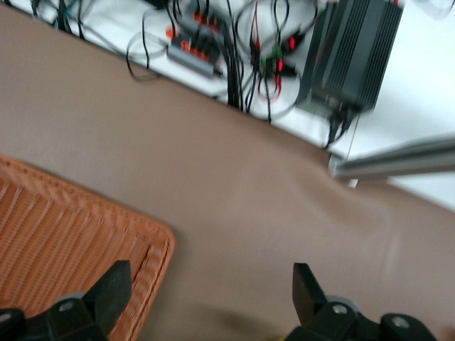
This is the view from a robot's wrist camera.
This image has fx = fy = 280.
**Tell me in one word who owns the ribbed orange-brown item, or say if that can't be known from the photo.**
Unknown

**which way to nudge the arm for the brown basket located at [65, 221], left or right
Tell me briefly.**
From what I can see, left.

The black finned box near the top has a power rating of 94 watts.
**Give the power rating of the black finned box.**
94 watts

**Find the distance between the brown basket located at [65, 221] and the camera. In m, please. Tell me briefly.**
Its depth is about 0.457 m.

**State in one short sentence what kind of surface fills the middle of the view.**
It is a smooth, plain tan surface.

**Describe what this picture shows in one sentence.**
Two black gripper fingers reach over a tan surface with a ribbed orange-brown basket at the left, while cables and dark electronic boxes sit on a white surface behind.

